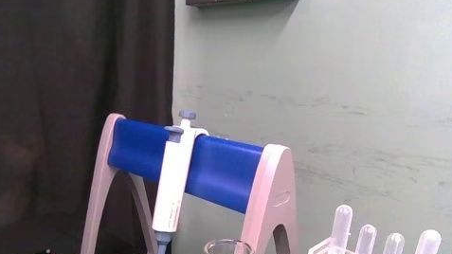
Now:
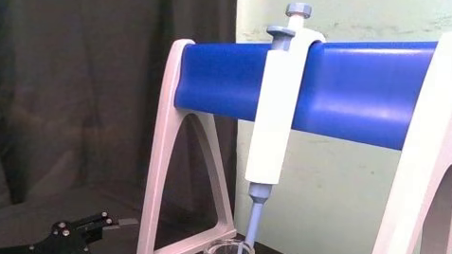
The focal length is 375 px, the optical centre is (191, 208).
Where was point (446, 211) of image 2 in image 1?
[287, 252]
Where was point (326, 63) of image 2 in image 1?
[206, 151]
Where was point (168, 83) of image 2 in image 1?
[103, 146]
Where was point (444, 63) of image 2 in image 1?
[266, 162]
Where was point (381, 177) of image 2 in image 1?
hidden
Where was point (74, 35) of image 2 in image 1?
[29, 90]
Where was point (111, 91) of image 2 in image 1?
[61, 136]
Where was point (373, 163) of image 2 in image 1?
hidden
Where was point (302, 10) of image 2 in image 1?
[188, 116]
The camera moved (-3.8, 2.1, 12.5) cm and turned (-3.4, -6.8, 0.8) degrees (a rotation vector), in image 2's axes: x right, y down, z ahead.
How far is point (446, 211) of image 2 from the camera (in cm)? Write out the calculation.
Same point in image 1: (287, 252)
Lens distortion: small
With the camera's turn undone = (287, 252) rotated by (3.4, 6.8, -0.8) degrees = (336, 229)
Parallax in x = 336 - 446 = -110 px
Pixels from centre = 336 - 191 = 145 px
Depth = (focal length × move right - pixels from centre × move ahead) / parallax = (375 × (-3.8) - 145 × 12.5) / (-110) = (-1425 - 1812.5) / (-110) = -3237.5 / (-110) = 29.4 cm
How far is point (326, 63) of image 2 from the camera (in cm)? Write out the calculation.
Same point in image 1: (206, 151)
Lens distortion: small
With the camera's turn undone = (206, 151) rotated by (3.4, 6.8, -0.8) degrees = (250, 127)
Parallax in x = 250 - 326 = -76 px
Pixels from centre = 250 - 191 = 59 px
Depth = (focal length × move right - pixels from centre × move ahead) / parallax = (375 × (-3.8) - 59 × 12.5) / (-76) = (-1425 - 737.5) / (-76) = -2162.5 / (-76) = 28.5 cm
